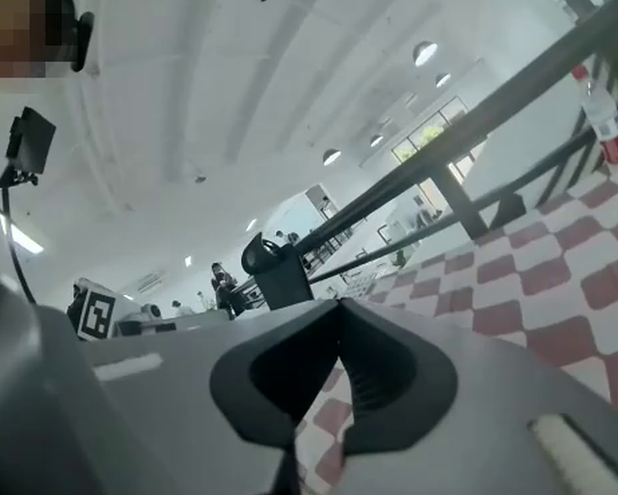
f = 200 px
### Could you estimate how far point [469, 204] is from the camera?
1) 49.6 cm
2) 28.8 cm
1

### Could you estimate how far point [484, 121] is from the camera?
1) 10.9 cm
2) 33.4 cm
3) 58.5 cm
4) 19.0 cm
2

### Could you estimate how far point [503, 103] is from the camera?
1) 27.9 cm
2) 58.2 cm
1

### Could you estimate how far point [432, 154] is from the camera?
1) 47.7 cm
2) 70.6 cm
1

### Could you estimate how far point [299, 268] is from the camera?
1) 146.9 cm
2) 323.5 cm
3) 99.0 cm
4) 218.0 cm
3

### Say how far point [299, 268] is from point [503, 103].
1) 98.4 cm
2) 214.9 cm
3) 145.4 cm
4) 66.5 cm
1

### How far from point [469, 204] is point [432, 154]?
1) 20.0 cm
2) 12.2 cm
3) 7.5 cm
1

